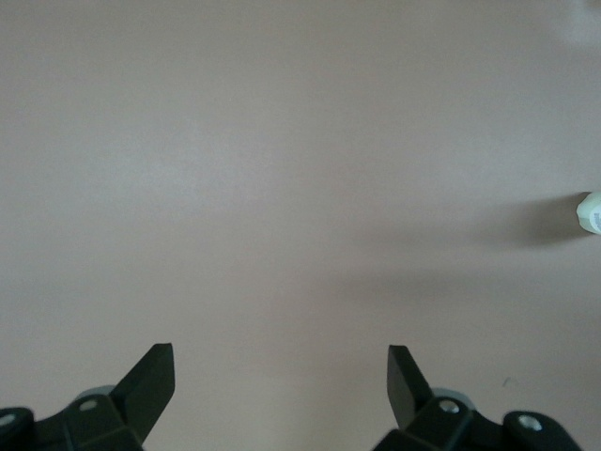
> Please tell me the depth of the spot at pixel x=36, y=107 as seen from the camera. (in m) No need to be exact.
0.60 m.
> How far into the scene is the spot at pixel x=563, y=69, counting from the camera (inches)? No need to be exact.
23 in.
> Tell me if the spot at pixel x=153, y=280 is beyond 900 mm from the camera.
No.
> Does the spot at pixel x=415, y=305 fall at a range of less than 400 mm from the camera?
No.
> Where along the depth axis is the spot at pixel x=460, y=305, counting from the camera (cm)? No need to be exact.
63 cm.
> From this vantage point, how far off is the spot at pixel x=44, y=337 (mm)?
635 mm.
